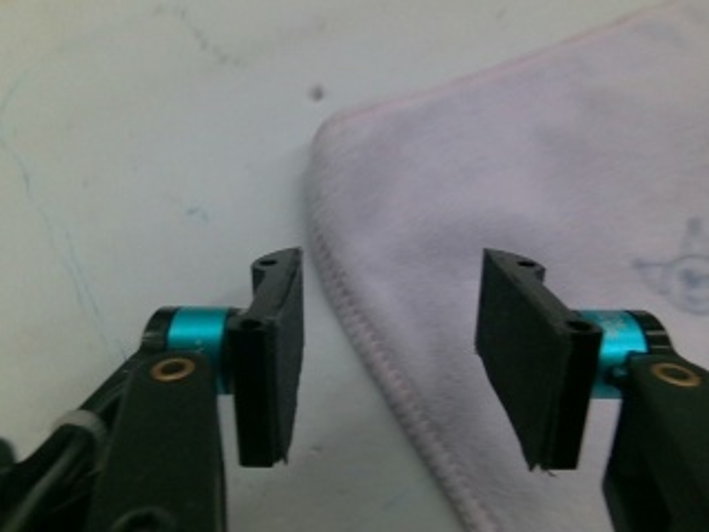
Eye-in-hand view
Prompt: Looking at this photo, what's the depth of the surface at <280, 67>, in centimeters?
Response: 16.7cm

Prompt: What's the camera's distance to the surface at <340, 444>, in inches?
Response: 4.5in

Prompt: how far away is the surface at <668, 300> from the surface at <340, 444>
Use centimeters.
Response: 10.2cm

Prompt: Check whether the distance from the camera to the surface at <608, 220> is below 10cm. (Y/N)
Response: N

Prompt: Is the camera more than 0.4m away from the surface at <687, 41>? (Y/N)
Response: N

